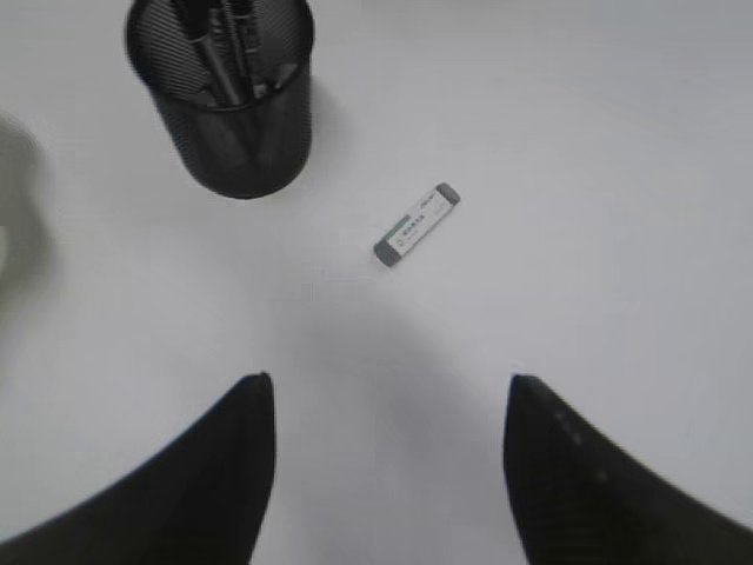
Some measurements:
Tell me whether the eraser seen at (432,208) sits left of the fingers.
No.

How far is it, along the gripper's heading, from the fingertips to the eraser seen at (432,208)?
Roughly 20.8 cm.

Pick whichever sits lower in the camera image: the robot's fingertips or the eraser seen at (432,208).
The robot's fingertips.

